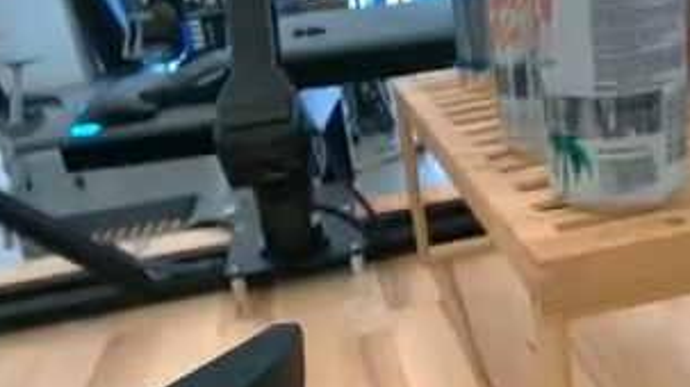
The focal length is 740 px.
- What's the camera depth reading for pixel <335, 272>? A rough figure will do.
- ~68 cm
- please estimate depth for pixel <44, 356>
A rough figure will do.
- ~63 cm
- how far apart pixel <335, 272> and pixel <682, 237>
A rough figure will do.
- ~45 cm
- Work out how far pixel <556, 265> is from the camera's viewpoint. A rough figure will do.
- ~25 cm
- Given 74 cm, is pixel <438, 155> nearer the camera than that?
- Yep
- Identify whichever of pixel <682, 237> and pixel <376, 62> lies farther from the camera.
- Pixel <376, 62>
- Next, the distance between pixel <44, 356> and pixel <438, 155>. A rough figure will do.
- ~39 cm
